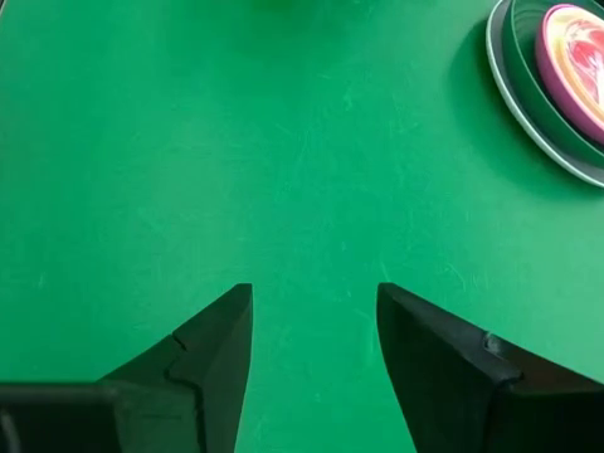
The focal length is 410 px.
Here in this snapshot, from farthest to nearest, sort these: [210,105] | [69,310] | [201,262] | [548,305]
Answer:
[548,305], [210,105], [201,262], [69,310]

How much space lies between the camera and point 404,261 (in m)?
0.321

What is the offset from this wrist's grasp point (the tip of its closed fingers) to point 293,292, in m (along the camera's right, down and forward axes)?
(-0.009, 0.026, 0.165)

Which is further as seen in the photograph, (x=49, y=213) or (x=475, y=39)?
(x=475, y=39)

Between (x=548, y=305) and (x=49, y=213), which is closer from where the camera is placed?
(x=49, y=213)

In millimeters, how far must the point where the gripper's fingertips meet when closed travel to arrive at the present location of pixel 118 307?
162

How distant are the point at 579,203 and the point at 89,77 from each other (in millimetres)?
462

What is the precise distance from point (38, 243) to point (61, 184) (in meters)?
0.038

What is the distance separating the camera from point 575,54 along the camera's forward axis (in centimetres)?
47.8

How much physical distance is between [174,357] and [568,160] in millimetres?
471

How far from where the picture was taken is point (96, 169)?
246mm

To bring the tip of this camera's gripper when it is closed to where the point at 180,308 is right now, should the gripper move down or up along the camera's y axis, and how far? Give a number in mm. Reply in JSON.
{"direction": "down", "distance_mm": 31}

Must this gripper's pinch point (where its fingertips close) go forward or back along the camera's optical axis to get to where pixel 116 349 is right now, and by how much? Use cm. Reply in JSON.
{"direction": "forward", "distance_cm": 11.0}

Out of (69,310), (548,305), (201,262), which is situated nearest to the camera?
(69,310)

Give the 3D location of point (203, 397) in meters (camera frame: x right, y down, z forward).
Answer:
(-0.015, 0.025, 0.059)

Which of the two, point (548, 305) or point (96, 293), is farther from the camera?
point (548, 305)

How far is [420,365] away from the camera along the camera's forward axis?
0.082 metres

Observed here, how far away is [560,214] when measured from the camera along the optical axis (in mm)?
413

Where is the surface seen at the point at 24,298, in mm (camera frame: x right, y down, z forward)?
(-149, 39, 208)

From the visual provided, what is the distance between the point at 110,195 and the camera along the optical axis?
24.5 cm

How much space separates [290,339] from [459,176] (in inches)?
8.70

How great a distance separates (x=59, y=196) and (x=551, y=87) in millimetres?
469

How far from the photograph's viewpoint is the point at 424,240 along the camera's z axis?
335 millimetres

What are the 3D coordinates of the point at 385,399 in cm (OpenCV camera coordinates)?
(5.5, 11.6, 27.7)

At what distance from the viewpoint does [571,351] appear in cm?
35.8

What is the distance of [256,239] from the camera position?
27.6 centimetres

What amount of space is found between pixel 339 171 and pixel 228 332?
26.0 cm
